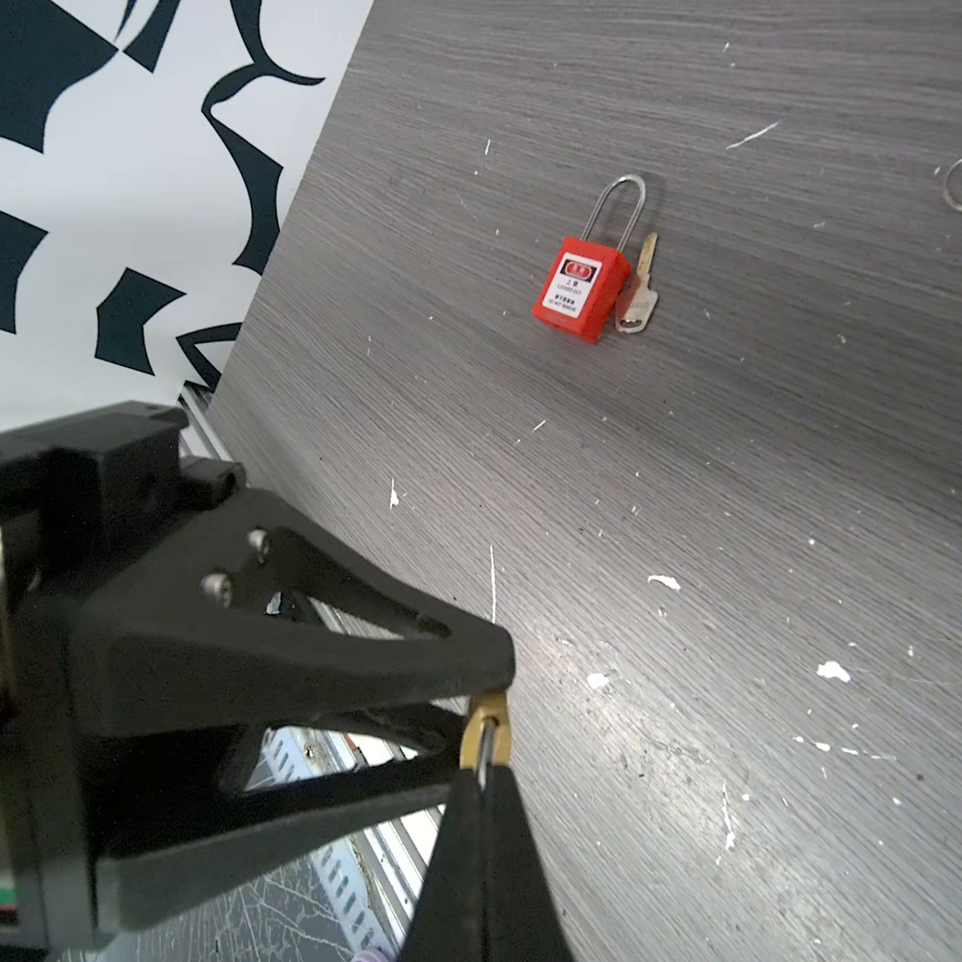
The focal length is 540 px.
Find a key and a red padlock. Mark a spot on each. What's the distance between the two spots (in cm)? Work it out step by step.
Key: at (638, 298), depth ≈ 29.7 cm
Red padlock: at (590, 272), depth ≈ 29.8 cm
Gap across the image ≈ 3.0 cm
Depth gap = 29.8 - 29.7 = 0.1 cm
Distance = sqrt(gap across the image^2 + depth gap^2) = sqrt(3.0^2 + 0.1^2) = 3.0 cm
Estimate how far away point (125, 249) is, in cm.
54.9
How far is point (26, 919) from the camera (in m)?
0.101
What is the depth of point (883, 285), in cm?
22.9
